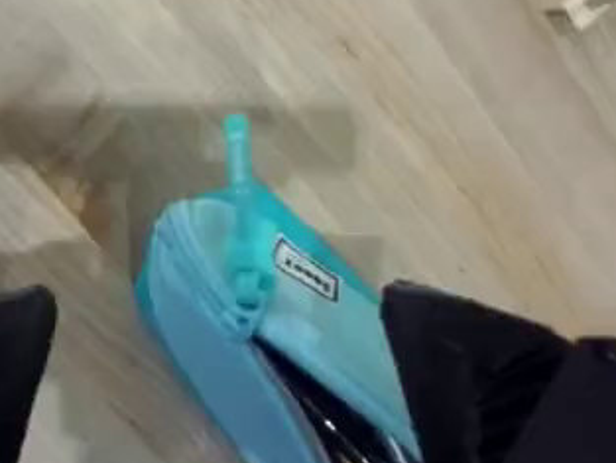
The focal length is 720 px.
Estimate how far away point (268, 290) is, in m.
0.245
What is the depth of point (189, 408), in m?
0.339
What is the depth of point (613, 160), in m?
0.361
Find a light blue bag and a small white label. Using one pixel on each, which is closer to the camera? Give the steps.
Light blue bag: pixel (246, 282), depth ~ 23.7 cm
Small white label: pixel (294, 263), depth ~ 29.0 cm
Comparison: 23.7 < 29.0
Closer to the camera: light blue bag
